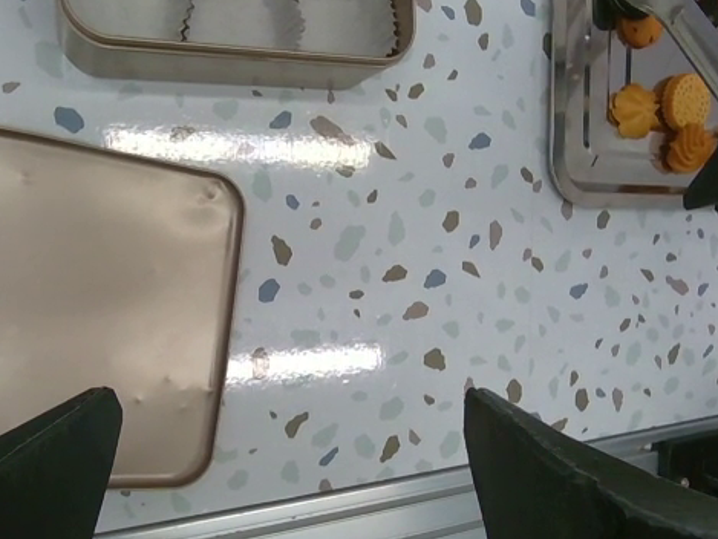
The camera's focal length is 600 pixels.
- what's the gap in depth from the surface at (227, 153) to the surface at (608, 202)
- 127 millimeters
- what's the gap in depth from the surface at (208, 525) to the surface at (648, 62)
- 152 millimeters
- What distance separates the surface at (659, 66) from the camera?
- 508 millimeters
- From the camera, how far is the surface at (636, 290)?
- 508 millimeters
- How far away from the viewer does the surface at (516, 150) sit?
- 446 millimeters
